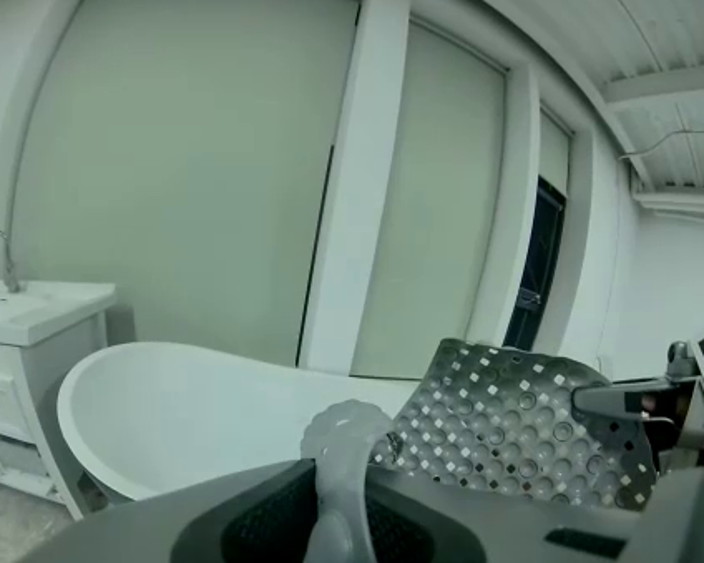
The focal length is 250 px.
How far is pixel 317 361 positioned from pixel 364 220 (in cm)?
65.0

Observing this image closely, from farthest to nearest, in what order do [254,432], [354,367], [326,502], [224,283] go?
[354,367]
[224,283]
[254,432]
[326,502]

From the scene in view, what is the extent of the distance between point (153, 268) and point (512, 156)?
2107 millimetres

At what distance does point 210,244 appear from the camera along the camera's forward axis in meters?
1.03

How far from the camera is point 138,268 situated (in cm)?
91.3

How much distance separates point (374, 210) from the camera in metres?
1.09

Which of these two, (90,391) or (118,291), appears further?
(118,291)

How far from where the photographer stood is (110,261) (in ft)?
2.81

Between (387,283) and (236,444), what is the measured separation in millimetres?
1045

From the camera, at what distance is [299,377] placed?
1.00 m

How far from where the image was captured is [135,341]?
921 millimetres

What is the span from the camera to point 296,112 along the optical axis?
3.575ft

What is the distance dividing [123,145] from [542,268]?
2860mm

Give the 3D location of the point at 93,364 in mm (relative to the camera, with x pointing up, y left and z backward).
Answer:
(-195, 722, -463)

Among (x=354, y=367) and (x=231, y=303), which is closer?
(x=231, y=303)

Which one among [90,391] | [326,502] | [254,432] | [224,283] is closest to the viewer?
[326,502]

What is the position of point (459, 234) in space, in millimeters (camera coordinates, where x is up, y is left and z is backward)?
(284, -625, -1465)

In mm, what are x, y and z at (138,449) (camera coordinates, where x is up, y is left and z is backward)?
(-462, 620, -465)

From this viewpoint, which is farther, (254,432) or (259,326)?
(259,326)

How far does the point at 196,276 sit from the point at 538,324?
2.55 m

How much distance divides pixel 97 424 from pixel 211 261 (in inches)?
31.55

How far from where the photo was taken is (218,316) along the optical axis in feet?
3.50

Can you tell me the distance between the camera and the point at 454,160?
139.9 cm
